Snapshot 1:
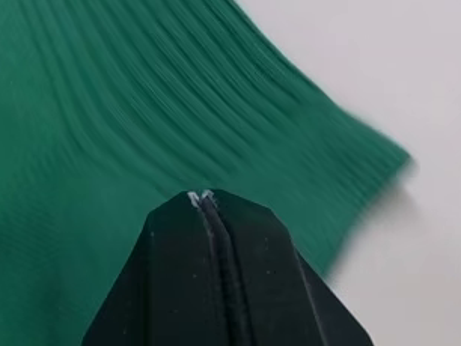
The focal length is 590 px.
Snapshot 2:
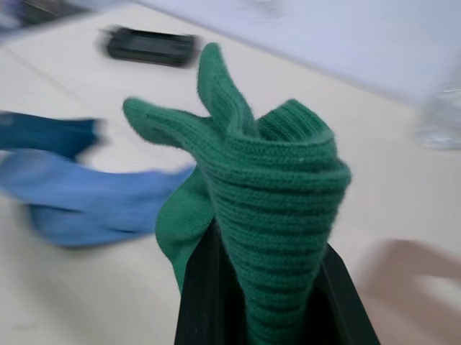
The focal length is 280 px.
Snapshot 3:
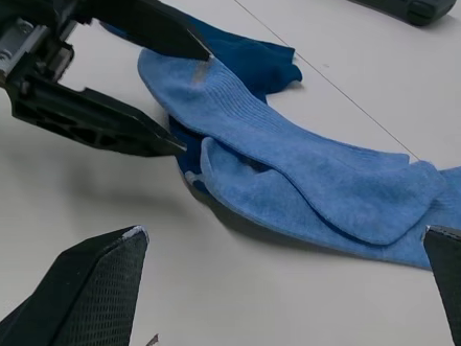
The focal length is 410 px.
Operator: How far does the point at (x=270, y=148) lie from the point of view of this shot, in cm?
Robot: 26.7 cm
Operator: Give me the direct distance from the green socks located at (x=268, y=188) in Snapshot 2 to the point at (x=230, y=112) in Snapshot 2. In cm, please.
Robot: 2.3 cm
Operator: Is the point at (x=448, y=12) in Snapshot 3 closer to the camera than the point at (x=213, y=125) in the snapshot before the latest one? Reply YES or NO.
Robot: NO
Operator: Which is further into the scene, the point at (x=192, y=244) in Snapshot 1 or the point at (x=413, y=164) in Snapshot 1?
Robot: the point at (x=413, y=164) in Snapshot 1
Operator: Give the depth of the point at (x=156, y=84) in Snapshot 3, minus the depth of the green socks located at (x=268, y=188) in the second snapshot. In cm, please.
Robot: 23.6 cm
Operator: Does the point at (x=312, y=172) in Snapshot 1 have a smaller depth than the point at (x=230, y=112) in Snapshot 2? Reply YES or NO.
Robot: NO
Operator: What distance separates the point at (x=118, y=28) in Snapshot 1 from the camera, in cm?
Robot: 12.6 cm
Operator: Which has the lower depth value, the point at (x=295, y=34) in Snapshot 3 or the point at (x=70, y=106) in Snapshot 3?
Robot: the point at (x=70, y=106) in Snapshot 3
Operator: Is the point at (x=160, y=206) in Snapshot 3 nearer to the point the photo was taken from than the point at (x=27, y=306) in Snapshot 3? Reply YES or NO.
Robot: NO
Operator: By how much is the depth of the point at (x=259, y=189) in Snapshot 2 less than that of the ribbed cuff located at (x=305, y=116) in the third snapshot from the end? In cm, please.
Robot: 7.4 cm
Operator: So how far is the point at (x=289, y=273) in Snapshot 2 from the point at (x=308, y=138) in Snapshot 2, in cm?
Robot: 3.2 cm
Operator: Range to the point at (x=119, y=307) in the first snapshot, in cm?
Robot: 6.8 cm
